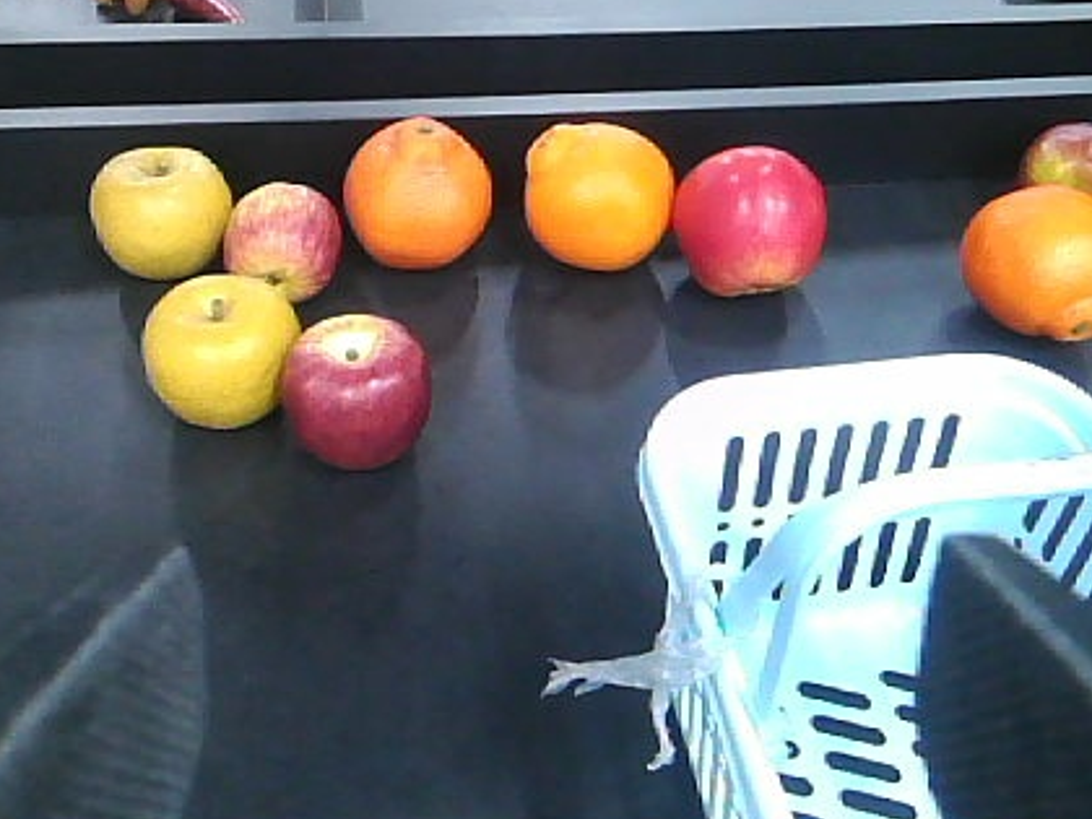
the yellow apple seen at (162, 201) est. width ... 8 centimeters
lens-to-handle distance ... 37 centimeters
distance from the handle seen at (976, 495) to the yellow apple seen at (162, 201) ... 53 centimeters
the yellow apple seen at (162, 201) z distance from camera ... 75 centimeters
